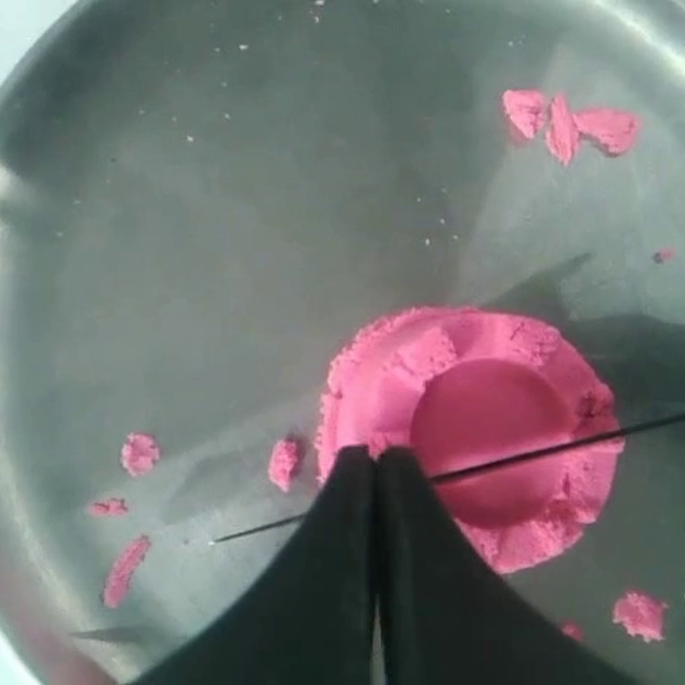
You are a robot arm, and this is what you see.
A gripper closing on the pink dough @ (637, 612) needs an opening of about 0.6 in.
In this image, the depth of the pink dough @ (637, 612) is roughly 7.7 in.
